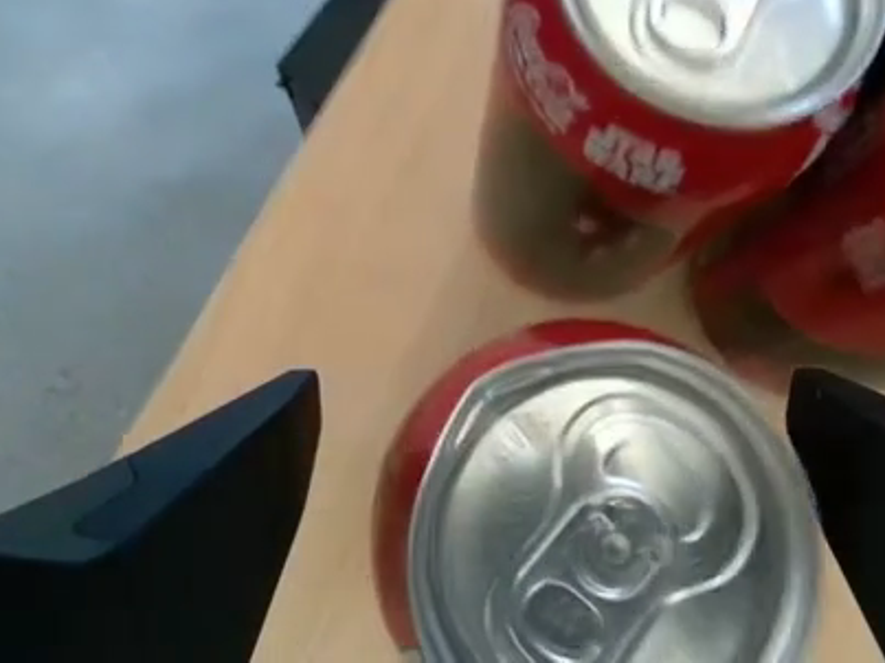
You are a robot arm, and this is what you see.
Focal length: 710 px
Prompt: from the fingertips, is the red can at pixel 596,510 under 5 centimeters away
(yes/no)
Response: yes

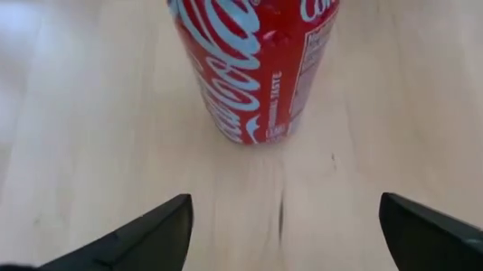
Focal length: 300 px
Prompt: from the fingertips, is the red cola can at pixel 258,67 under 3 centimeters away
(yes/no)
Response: no

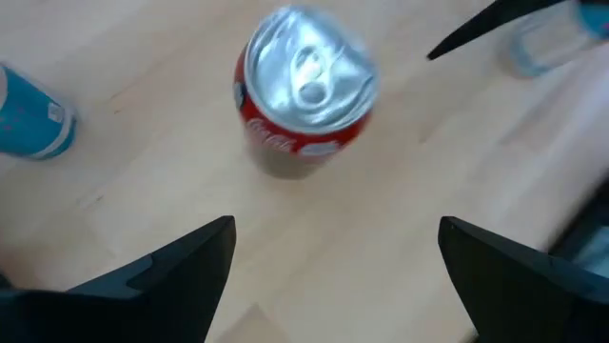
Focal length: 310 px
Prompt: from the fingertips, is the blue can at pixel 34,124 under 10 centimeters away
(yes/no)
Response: no

